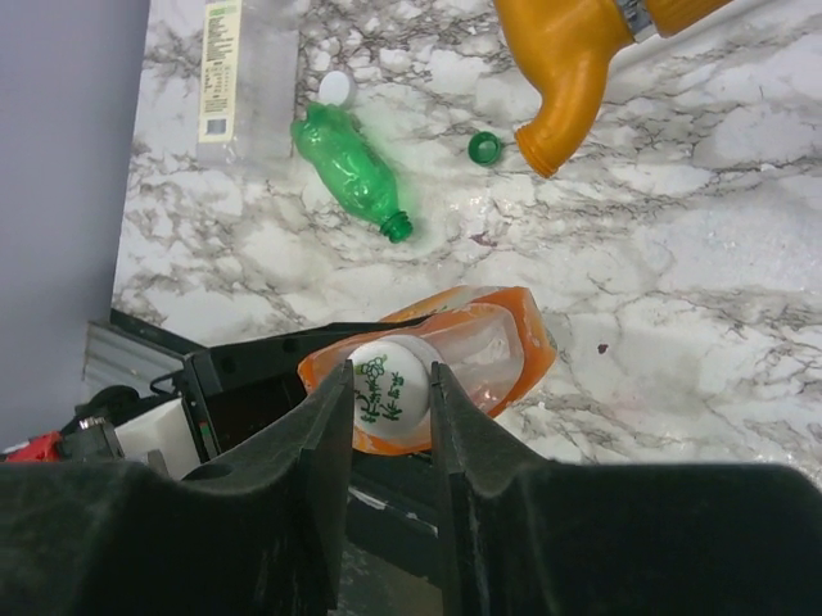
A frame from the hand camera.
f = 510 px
Operator: quick check: the white cap at (338, 89) or the orange bottle at (483, 330) closer to cam?
(A) the white cap (B) the orange bottle
Robot: B
Operator: For my lab report, what is the width of the green bottle at (355, 173)?
(A) 5.6 centimeters (B) 12.1 centimeters
Robot: A
Operator: how long is the green bottle at (355, 173) actually, not in the image
(A) 15.7 centimeters (B) 8.4 centimeters
Robot: A
Operator: Estimate the camera's range to the green bottle at (355, 173).
(A) 102.0 centimeters (B) 47.7 centimeters
Robot: B
